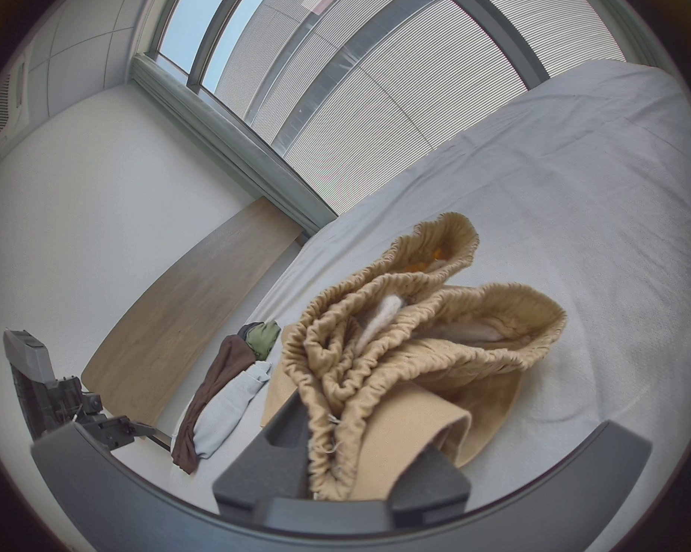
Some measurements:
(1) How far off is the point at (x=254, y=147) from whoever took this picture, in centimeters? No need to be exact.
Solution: 100 centimeters.
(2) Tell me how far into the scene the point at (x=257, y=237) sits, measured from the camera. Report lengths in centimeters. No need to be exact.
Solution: 112 centimeters.
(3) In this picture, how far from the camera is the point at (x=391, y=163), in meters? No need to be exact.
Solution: 0.94 meters.
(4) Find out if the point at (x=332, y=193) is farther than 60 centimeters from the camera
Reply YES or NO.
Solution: YES.
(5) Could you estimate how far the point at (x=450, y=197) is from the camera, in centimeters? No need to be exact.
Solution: 31 centimeters.
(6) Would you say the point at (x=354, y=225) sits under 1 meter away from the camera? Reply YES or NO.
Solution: YES.
